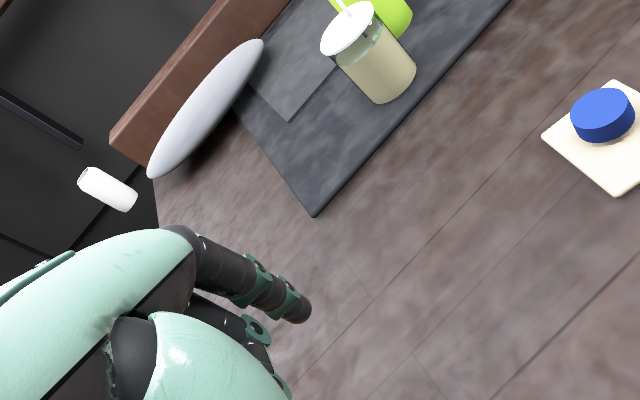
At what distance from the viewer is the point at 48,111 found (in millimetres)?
2321

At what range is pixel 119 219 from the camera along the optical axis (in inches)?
109.75

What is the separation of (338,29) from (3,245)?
8.510 feet

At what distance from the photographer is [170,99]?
1.410m

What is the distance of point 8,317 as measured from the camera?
63 millimetres

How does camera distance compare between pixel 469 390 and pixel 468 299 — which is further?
pixel 468 299

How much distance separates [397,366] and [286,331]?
0.196 m

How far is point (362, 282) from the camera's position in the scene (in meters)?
0.586

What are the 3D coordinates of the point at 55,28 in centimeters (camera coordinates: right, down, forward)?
(-125.9, -81.6, 217.7)

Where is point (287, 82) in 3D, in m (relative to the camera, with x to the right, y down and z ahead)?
(-0.074, -0.267, 1.040)

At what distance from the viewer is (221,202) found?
0.996 metres

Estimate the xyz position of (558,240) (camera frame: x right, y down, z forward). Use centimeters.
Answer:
(22.9, 3.9, 44.0)

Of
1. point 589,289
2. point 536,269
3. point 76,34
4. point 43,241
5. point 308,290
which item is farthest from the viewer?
point 43,241

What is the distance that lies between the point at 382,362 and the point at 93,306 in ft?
1.548

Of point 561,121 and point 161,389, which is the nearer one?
point 161,389

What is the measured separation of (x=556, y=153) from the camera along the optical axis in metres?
0.492

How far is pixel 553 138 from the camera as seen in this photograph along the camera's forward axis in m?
0.494

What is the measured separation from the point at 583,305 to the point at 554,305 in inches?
0.93

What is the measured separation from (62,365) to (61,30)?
8.478ft

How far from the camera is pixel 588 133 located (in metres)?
0.444

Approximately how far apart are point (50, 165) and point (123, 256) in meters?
2.740

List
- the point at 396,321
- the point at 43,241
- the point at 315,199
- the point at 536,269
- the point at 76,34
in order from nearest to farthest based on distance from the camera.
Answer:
the point at 536,269 < the point at 396,321 < the point at 315,199 < the point at 76,34 < the point at 43,241

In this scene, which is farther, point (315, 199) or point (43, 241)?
point (43, 241)
